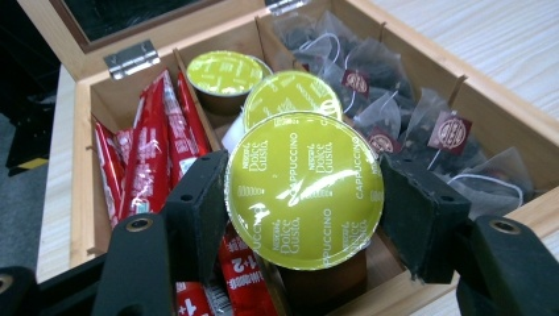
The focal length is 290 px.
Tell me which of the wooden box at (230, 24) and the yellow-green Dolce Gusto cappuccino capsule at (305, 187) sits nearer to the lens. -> yellow-green Dolce Gusto cappuccino capsule
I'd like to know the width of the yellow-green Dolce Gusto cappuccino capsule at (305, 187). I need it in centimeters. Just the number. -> 4.8
